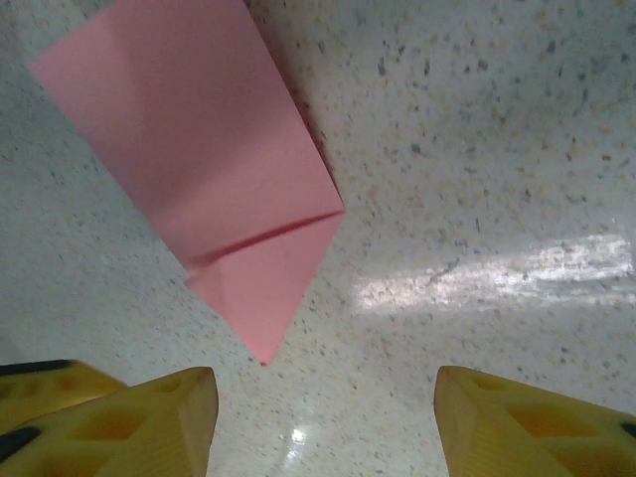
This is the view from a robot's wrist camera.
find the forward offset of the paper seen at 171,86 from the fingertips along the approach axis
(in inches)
4.6 inches
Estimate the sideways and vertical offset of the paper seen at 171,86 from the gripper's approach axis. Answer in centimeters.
6.8 centimeters to the left, then 5.8 centimeters up
